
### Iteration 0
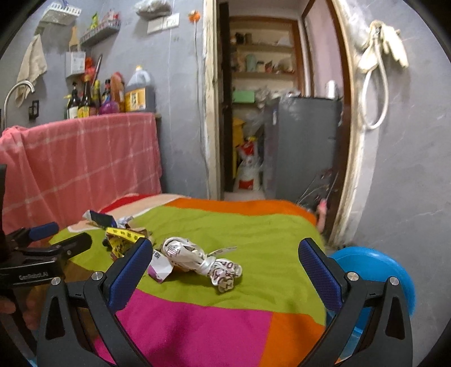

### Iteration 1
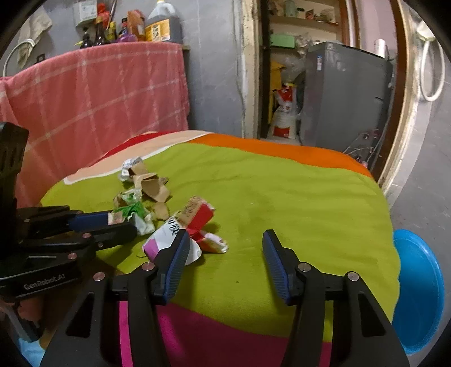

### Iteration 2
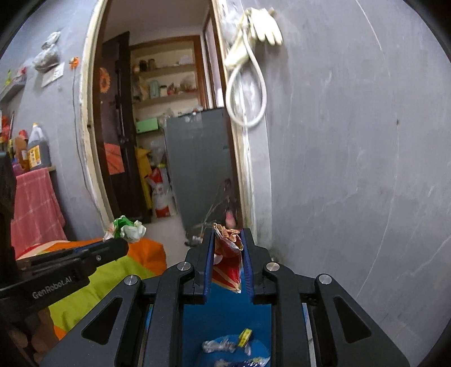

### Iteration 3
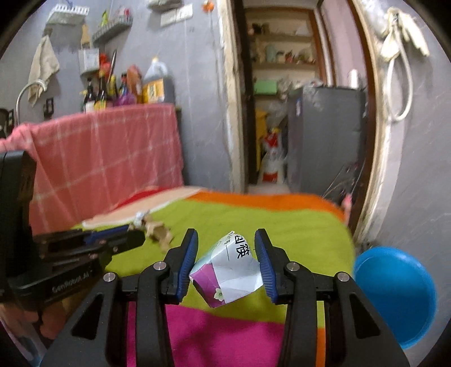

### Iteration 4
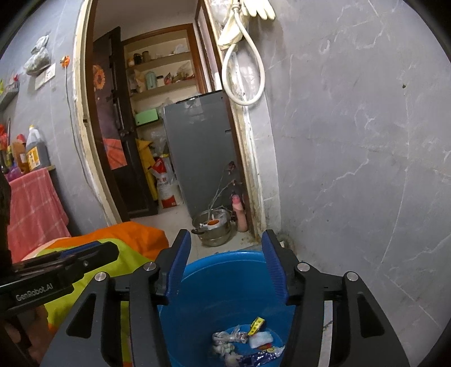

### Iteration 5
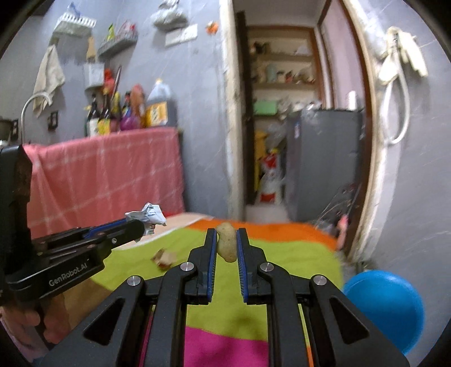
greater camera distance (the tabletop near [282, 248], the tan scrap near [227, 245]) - the tabletop
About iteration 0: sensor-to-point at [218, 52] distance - 24.9 in
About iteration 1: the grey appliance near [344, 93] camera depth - 27.0 in
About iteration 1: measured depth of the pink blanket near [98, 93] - 9.7 in
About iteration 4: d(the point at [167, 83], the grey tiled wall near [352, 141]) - 76.7 in
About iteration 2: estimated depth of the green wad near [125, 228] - 5.7 in
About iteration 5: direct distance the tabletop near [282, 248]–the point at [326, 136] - 36.6 in
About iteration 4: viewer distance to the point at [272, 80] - 22.5 in
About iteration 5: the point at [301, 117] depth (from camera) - 36.1 in
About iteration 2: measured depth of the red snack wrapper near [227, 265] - 4.4 in
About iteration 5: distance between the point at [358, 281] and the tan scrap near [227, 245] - 15.5 in
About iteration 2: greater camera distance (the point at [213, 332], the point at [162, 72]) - the point at [162, 72]
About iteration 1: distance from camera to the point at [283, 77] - 49.7 in
